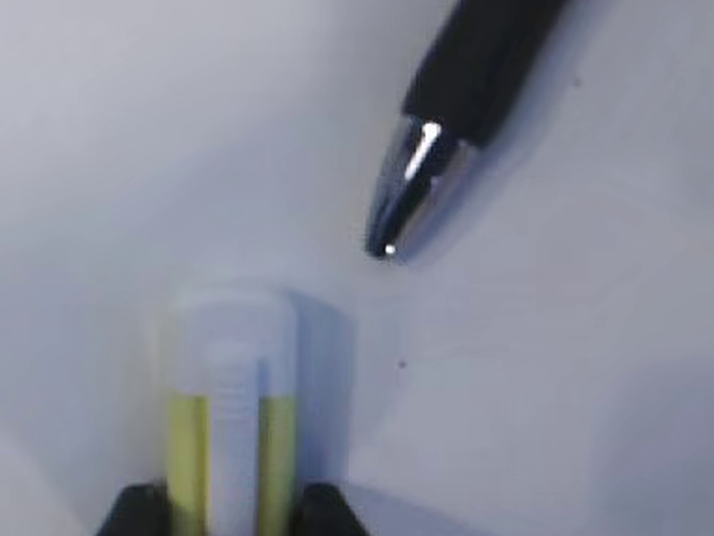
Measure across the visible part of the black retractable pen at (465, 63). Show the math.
Actual size ≈ 1.0 cm
Opposite edges: (433, 45), (518, 93)
Size in pixels = √((518 − 433)² + (93 − 45)²) = 98 px
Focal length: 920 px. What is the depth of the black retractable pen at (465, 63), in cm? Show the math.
Distance = focal length × actual size / size in pixels = 920 × 1.0 / 98 = 9.4 cm
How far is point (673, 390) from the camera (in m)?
0.110
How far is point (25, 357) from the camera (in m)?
0.115
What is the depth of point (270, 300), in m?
0.109
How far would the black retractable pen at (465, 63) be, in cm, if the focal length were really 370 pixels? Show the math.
Distance = focal length × actual size / size in pixels = 370 × 1.0 / 98 = 3.8 cm
